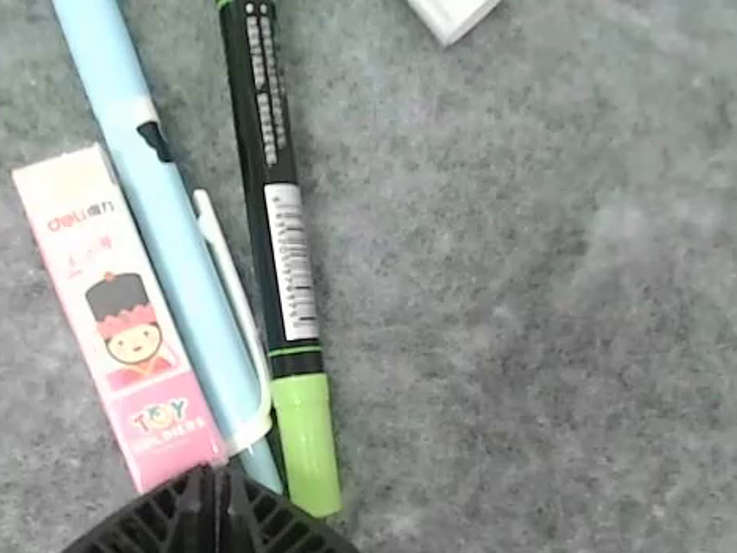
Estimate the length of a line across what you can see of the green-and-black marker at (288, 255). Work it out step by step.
Physical size: about 1.0 cm
Edges: (253, 261), (309, 253)
Size in pixels = sqrt((309 - 253)^2 + (261 - 253)^2) = 57 px
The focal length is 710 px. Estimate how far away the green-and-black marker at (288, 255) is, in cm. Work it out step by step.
Depth = focal length * physical size / size in pixels = 710 * 1.0 / 57 = 12.5 cm
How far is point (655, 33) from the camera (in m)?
0.151
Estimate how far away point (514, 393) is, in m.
0.142
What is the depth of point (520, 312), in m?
0.144
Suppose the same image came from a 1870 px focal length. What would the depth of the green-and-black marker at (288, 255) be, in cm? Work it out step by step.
Depth = focal length * physical size / size in pixels = 1870 * 1.0 / 57 = 32.8 cm
